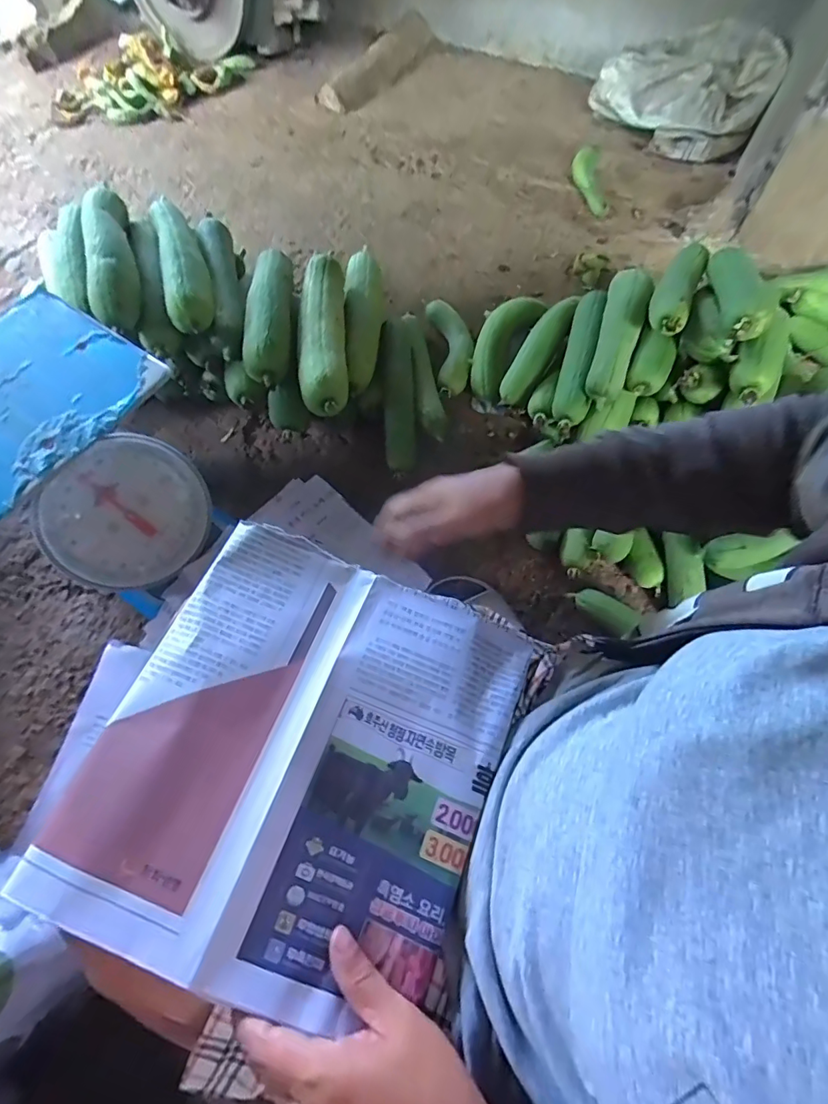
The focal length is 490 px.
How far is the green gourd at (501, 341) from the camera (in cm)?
86.3
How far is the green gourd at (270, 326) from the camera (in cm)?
76.1
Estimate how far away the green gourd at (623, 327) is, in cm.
70.9
